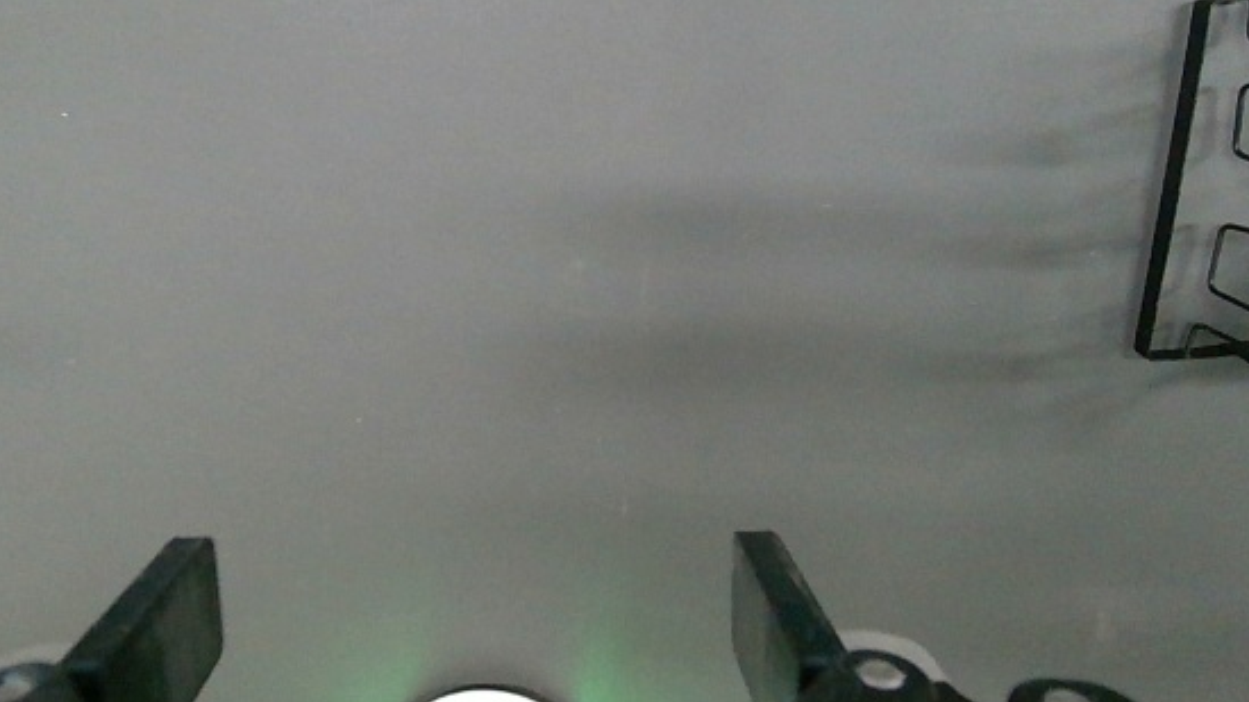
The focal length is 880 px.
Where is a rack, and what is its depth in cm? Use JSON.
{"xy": [1197, 182], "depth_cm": 53.4}
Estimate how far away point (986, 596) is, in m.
0.635
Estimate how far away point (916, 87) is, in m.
0.518
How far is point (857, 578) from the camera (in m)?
0.631
